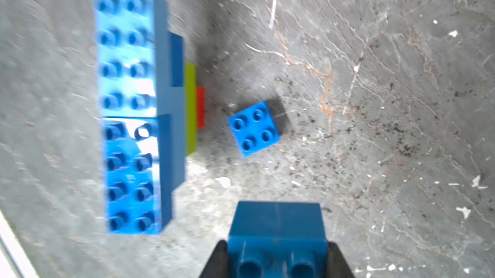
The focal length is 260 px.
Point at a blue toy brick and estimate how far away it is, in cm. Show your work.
Pixel: (252, 124)
Edge pixels: (245, 109), (262, 149)
Size in the image = sqrt((262 - 245)^2 + (149 - 109)^2) = 43 px
Physical size ≈ 3.1 cm
Depth = focal length * physical size / size in the image = 260 * 3.1 / 43 = 18.7 cm
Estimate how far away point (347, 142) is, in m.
0.214
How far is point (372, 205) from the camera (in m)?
0.216
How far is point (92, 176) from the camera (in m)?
0.231
